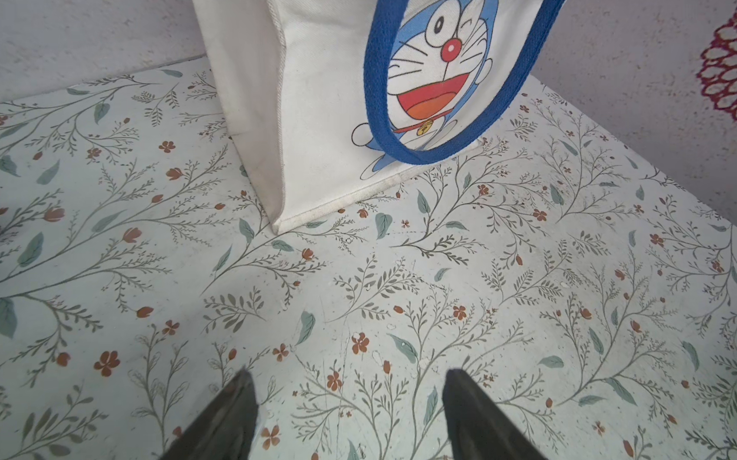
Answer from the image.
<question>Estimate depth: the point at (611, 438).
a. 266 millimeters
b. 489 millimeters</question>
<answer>a</answer>
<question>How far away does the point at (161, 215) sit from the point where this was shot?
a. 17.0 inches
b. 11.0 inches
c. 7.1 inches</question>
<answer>b</answer>
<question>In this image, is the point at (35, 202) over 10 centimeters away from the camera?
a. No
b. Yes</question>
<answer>b</answer>
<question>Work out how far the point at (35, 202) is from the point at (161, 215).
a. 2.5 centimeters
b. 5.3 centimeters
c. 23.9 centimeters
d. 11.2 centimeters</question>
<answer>d</answer>
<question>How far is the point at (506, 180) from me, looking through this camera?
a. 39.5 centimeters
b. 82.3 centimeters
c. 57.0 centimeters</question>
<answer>a</answer>
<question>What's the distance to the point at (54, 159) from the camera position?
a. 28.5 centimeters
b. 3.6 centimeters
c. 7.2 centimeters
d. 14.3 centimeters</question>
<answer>a</answer>
